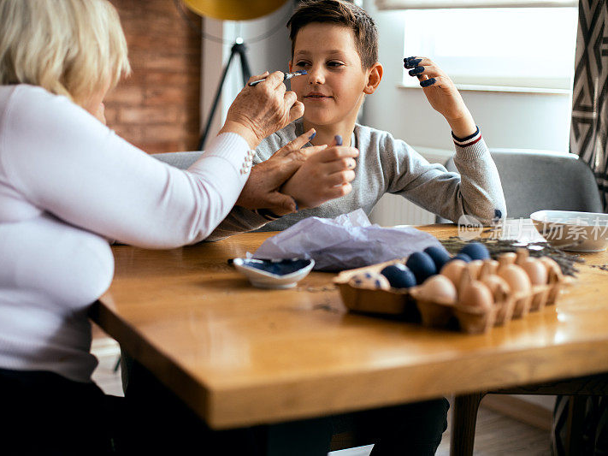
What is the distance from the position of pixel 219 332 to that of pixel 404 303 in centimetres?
23

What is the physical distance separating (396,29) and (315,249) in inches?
86.1

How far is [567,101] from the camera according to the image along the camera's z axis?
247cm

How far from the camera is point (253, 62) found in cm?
364

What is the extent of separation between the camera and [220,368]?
735mm

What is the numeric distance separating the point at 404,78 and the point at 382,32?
0.78 ft

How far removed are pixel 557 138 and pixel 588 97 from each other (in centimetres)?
29

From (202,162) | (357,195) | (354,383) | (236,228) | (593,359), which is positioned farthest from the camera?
(357,195)

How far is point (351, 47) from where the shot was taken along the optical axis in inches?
71.9

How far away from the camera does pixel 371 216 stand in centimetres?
328

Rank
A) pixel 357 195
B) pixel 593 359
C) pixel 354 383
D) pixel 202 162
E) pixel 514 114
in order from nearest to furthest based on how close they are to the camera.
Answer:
pixel 354 383, pixel 593 359, pixel 202 162, pixel 357 195, pixel 514 114

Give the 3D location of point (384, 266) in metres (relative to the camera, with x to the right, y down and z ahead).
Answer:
(0.12, 0.06, 1.09)

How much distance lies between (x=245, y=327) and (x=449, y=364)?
0.79 feet

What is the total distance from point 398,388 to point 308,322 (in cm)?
18

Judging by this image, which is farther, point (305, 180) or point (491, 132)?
point (491, 132)

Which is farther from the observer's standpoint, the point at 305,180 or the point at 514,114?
the point at 514,114

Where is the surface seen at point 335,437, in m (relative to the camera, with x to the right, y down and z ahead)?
(0.05, 0.36, 1.28)

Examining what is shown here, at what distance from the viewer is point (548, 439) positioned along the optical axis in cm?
248

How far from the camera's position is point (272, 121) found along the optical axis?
4.21 ft

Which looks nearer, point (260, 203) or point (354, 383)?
point (354, 383)

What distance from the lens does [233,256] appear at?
1.29 metres

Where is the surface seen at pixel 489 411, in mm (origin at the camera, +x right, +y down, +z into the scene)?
(663, 654, 2682)

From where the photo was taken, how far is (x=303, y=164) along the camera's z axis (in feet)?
4.23
